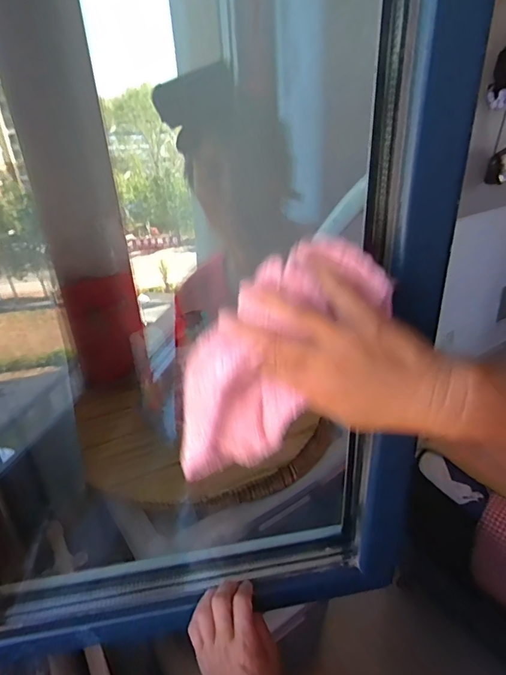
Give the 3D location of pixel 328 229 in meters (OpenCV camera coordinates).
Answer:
(0.078, -0.110, 0.438)

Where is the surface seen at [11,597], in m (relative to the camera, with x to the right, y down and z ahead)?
(-0.285, 0.307, 0.503)

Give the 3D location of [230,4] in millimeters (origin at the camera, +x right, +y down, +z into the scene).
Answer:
(-72, -1067, 1367)

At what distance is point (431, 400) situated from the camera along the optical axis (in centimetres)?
26.7

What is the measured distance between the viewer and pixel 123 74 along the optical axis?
59.97 inches

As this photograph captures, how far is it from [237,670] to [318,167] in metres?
1.463

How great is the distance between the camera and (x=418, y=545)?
129.5 centimetres

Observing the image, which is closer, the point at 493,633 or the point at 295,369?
the point at 295,369

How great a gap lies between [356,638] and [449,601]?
2.436 feet

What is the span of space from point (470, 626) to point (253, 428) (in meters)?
1.336

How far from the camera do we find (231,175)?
2.102 feet

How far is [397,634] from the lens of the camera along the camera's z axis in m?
1.796

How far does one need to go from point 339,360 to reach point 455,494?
1.079 metres

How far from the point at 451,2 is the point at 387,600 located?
82.41 inches

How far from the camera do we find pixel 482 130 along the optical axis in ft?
6.694

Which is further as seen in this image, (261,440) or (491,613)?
(491,613)

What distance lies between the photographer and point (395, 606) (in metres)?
1.816

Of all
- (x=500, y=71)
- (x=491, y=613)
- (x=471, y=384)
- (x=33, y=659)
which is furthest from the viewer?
(x=500, y=71)

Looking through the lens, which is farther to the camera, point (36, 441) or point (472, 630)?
point (472, 630)

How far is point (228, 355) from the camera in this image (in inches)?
12.22

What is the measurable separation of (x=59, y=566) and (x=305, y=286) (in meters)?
0.703

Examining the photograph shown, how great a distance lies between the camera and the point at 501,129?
205.4 cm

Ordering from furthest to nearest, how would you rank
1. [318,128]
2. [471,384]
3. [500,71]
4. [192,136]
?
[500,71] → [318,128] → [192,136] → [471,384]
